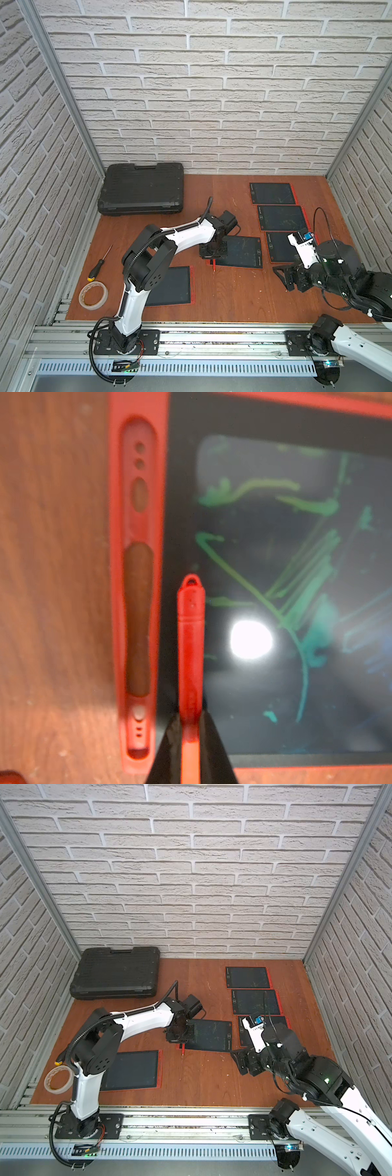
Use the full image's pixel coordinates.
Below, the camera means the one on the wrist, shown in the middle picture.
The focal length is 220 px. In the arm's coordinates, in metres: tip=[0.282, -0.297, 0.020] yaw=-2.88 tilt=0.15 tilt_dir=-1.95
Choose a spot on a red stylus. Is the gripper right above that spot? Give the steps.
Red stylus: pixel (190, 636)
Going straight down, the gripper lands at: (193, 717)
Error right in the image ≈ -0.002 m
Error up in the image ≈ 0.041 m
Image right, in the arm's axes = (cos(yaw), sin(yaw)) = (cos(-2.88), sin(-2.88)) = (-0.966, -0.259)
Image up, in the arm's axes = (-sin(yaw), cos(yaw)) = (0.259, -0.966)
Move = error right × image right + error up × image up = -0.002 × (-0.966, -0.259) + 0.041 × (0.259, -0.966) = (0.013, -0.039) m
Goal = tip + move = (0.282, -0.297) + (0.013, -0.039) = (0.295, -0.336) m
Length of the move = √(0.013² + (-0.039)²) = 0.041 m
Lined up (within 0.02 m)? 0.041 ≥ 0.02, so no
